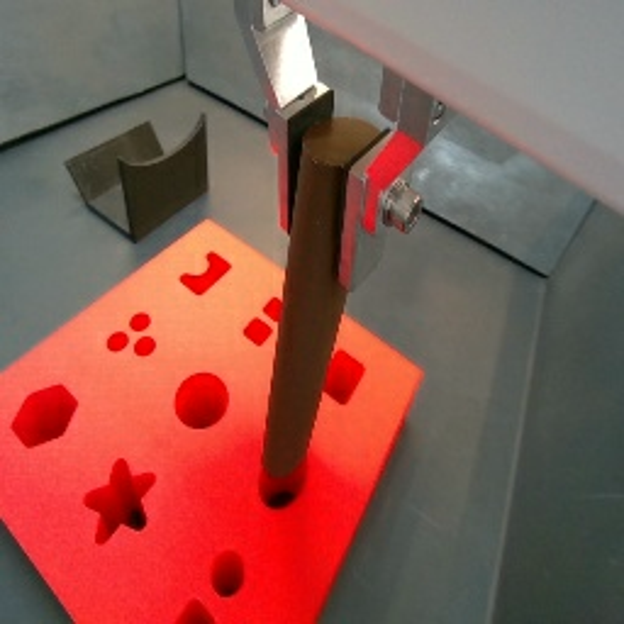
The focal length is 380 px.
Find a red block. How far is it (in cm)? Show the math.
Position in the image: (137, 498)
Edges: (40, 347), (340, 560)
Size in the image = √((340 - 40)² + (560 - 347)²) = 368 px
Real size ≈ 22.7 cm
Distance from the camera = focal length × real size / size in the image = 380 × 22.7 / 368 = 23.4 cm
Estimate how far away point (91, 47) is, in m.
0.556
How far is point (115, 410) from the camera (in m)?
0.245
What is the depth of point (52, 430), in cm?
26.4
